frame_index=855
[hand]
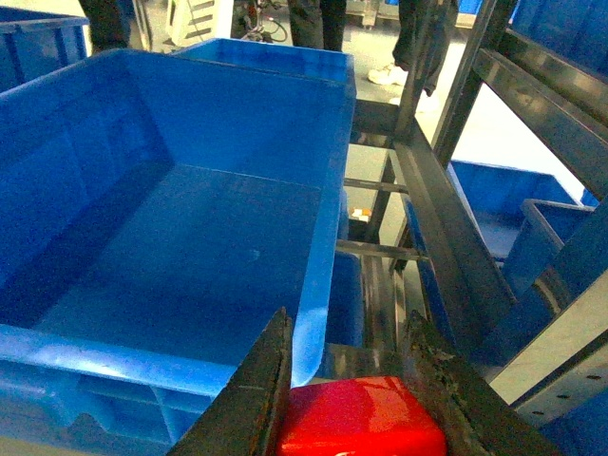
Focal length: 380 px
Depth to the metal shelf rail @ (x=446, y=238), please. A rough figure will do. 23 inches
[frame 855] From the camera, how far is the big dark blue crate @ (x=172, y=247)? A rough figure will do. 19 inches
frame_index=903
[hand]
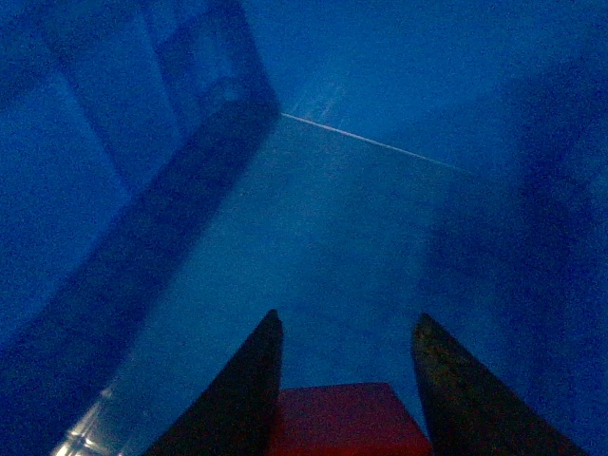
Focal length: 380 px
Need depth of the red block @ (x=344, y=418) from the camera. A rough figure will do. 3 inches
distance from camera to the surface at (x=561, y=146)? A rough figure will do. 11 inches
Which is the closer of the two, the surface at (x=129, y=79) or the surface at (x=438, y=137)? the surface at (x=129, y=79)
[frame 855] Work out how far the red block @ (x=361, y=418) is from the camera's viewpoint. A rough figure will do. 3 inches
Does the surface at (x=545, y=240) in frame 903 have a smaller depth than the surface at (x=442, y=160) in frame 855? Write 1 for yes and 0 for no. 1
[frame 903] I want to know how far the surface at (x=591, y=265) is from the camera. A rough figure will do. 10 inches
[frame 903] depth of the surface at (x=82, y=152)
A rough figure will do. 9 inches
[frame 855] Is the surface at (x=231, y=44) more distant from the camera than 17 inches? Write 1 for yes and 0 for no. 1
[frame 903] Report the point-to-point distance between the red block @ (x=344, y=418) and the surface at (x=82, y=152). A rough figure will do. 9 inches
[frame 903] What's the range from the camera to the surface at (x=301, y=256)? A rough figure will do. 11 inches
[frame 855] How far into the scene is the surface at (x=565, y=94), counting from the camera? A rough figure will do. 22 inches
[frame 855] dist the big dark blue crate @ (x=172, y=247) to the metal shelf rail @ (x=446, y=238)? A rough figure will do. 16 inches
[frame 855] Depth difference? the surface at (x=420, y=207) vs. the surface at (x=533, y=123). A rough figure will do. 5 inches
